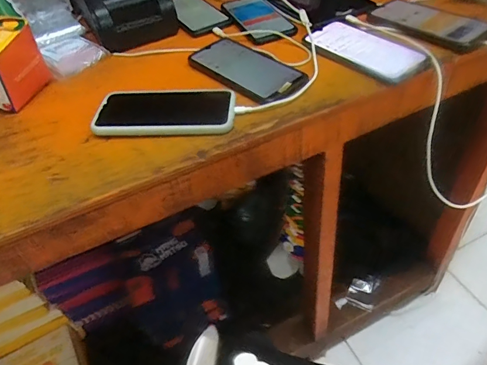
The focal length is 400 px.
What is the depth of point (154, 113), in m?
0.492
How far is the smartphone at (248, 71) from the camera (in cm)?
56.0
